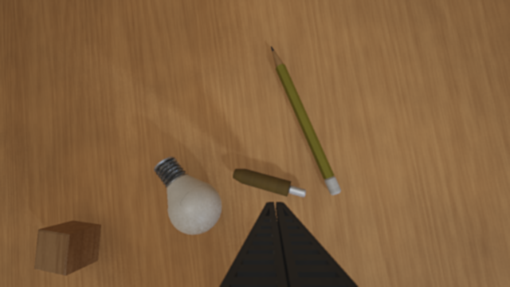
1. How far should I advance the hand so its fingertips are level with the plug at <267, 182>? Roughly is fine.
2cm.
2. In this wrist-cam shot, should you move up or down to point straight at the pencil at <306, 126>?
Up.
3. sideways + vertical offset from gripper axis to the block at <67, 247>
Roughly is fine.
Left by 14cm, then down by 4cm.
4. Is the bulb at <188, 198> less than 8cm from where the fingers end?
Yes.
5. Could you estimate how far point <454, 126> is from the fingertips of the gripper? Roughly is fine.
12cm.
